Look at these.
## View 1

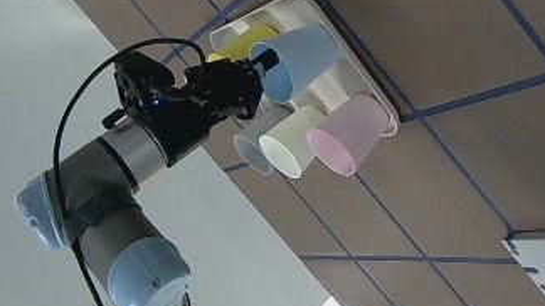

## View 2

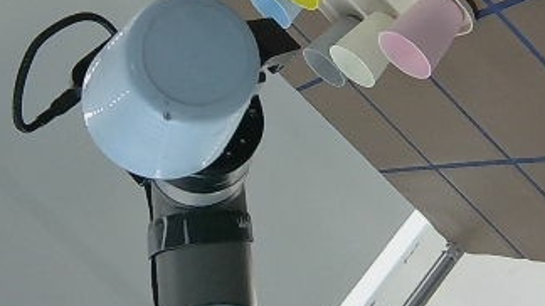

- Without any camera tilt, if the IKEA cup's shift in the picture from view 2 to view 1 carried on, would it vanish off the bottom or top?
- Bottom
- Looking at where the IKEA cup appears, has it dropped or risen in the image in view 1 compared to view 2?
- Dropped
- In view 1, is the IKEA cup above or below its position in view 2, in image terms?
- Below
